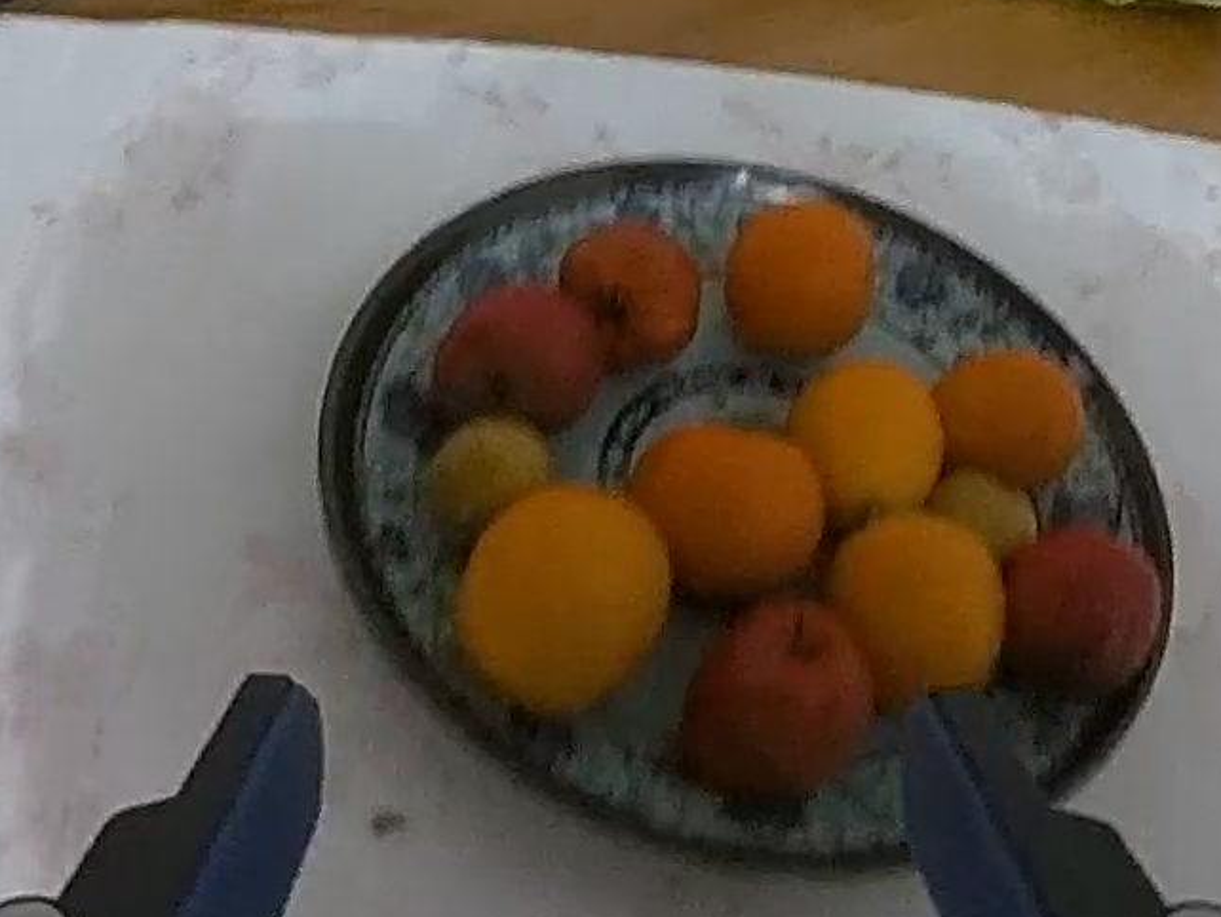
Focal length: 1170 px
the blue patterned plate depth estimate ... 0.274 metres
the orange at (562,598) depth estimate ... 0.180 metres
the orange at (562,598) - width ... 0.033 metres
